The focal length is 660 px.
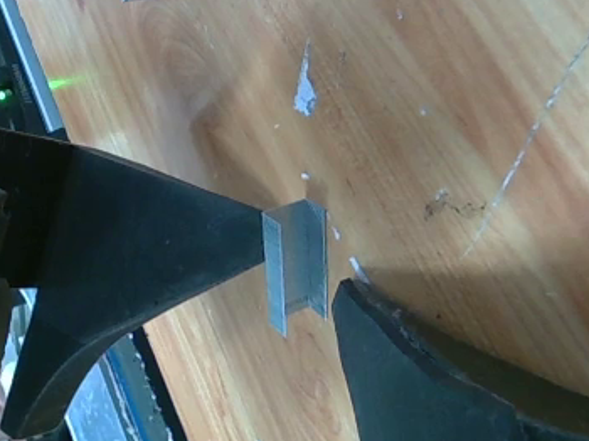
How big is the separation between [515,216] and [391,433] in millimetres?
43

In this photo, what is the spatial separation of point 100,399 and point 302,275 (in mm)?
422

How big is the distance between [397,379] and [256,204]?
0.269 feet

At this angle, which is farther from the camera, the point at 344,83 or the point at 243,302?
the point at 243,302

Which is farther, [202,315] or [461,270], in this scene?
[202,315]

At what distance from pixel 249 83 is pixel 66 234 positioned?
0.079m

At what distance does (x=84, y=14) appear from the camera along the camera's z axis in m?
0.273

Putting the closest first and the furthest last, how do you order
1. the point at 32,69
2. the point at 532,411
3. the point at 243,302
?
1. the point at 532,411
2. the point at 243,302
3. the point at 32,69

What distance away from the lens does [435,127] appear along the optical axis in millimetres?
116

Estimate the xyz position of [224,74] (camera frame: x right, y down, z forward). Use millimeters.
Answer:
(-19, -40, 177)

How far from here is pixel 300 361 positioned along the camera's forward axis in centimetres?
18.8

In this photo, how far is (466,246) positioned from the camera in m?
0.118

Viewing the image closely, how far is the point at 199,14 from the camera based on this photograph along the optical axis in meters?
0.180

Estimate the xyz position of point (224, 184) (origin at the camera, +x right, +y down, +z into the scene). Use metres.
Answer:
(-0.021, -0.011, 0.198)

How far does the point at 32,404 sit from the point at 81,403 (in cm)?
46.6

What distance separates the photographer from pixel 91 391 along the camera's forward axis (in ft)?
1.815

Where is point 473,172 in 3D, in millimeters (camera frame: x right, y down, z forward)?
(29, -8, 112)

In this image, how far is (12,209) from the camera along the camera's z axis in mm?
189

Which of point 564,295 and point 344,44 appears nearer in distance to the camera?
point 564,295

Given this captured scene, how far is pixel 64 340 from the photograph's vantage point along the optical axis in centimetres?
19.6

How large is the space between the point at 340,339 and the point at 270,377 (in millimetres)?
61

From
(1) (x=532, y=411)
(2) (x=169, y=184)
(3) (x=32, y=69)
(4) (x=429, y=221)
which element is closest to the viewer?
(1) (x=532, y=411)

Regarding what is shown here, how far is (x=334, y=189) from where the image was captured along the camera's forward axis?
5.82 inches
